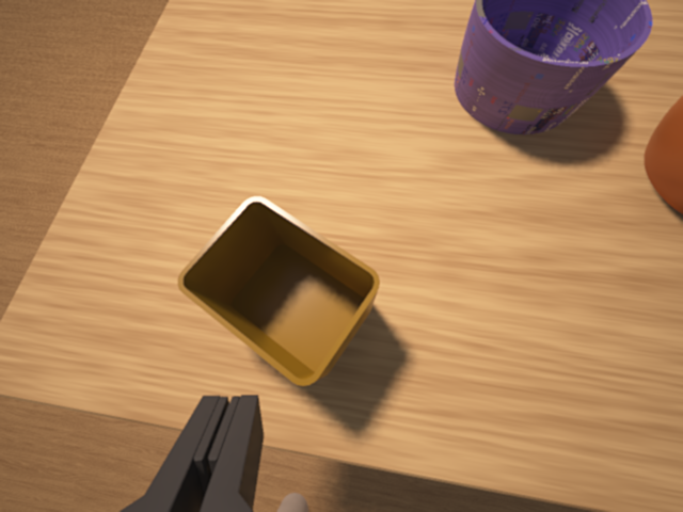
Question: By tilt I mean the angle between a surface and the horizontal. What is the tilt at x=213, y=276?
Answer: about 90°

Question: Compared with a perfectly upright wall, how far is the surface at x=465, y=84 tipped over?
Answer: about 7°

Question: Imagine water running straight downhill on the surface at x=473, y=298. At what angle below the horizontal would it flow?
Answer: about 0°

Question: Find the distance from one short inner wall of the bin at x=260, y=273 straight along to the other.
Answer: about 0.092 m

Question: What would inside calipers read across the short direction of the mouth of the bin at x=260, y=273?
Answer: about 0.066 m

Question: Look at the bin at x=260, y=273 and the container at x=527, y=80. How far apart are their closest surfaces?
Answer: about 0.198 m

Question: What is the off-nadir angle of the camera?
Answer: about 20°

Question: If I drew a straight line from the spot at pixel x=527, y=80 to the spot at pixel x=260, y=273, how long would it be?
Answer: about 0.258 m

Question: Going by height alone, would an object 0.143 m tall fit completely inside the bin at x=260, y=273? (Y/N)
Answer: N

